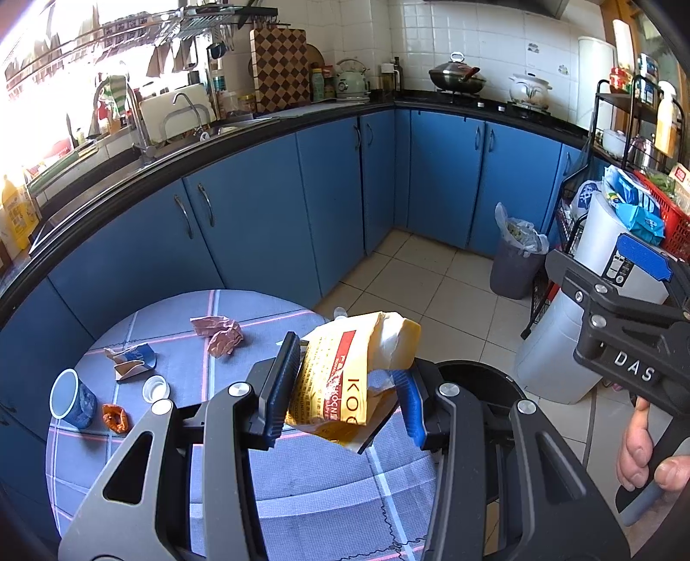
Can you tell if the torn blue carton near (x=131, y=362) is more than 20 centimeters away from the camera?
Yes.
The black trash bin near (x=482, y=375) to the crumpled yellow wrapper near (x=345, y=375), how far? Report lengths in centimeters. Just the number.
35.0
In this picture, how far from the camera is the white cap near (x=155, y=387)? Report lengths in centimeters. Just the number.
25.8
